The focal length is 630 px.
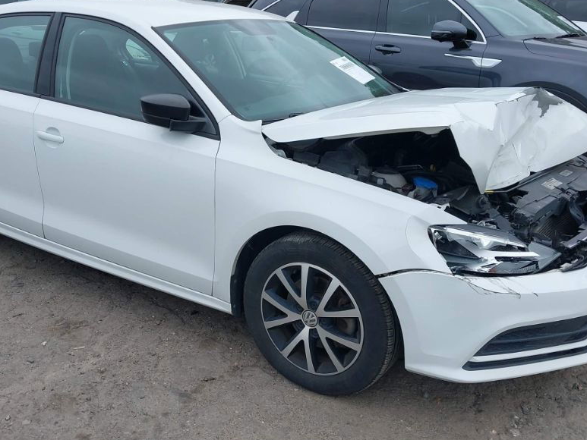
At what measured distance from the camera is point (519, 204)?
295cm

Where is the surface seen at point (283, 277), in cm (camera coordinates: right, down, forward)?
(-5, 26, 287)

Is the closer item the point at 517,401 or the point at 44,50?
the point at 517,401

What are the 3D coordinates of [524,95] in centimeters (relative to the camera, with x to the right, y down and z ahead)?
(117, -64, 327)

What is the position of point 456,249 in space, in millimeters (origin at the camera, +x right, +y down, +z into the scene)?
(649, 117, 2578)

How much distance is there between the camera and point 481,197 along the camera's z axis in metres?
2.89

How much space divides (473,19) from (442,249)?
13.2 ft

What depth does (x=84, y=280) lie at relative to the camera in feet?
13.4

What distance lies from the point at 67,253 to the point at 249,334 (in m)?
1.19

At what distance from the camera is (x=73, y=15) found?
11.7 feet

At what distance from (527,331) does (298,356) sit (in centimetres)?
101

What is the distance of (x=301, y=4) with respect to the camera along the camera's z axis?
6935 millimetres

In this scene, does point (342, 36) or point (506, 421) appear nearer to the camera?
point (506, 421)

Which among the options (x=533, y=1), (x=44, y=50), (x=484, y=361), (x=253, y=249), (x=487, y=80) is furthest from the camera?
(x=533, y=1)

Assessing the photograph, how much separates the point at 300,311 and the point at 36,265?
229 cm

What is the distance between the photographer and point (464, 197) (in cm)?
294

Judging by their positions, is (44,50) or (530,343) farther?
(44,50)

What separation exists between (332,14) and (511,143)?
13.8 ft

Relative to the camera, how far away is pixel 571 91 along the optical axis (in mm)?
5291

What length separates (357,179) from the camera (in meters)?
2.78

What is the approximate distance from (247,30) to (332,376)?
2.06m

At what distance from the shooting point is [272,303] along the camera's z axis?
9.65 feet

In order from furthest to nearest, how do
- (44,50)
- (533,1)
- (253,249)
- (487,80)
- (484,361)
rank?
1. (533,1)
2. (487,80)
3. (44,50)
4. (253,249)
5. (484,361)
